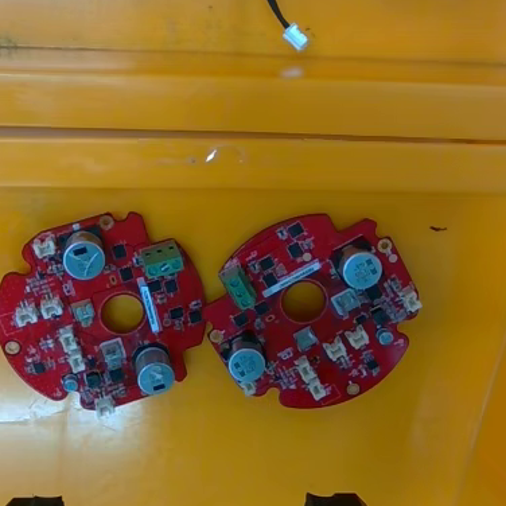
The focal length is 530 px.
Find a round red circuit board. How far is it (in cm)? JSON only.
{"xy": [364, 285], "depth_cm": 21.7}
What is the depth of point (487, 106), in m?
0.150
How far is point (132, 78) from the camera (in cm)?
14.5
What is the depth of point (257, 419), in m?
0.272
